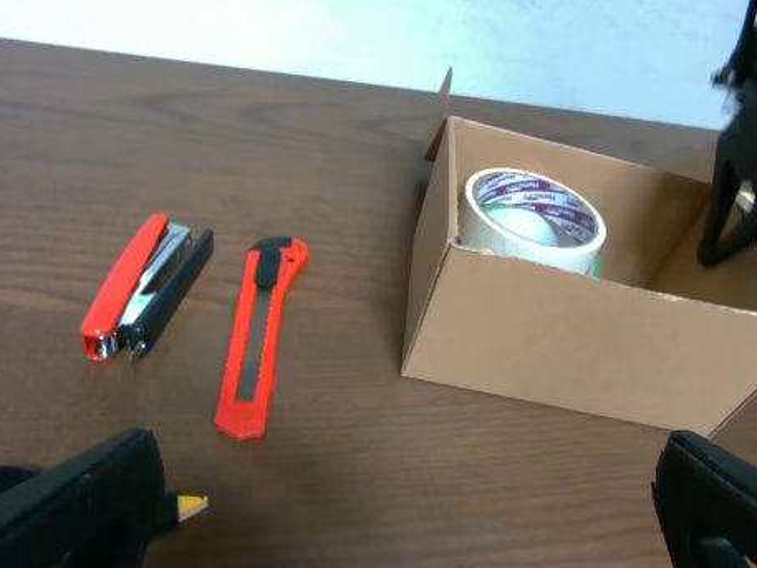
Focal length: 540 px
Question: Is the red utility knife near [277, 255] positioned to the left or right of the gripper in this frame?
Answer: left

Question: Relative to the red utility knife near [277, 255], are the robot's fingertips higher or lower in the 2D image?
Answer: lower

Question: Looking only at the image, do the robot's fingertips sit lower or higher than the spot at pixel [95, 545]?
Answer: higher

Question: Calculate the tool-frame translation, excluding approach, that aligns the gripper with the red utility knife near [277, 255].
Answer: left 81 mm; down 69 mm

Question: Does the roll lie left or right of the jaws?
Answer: right

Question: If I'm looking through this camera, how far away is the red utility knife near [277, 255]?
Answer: 341 mm

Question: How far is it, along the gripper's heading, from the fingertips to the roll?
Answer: 233 mm

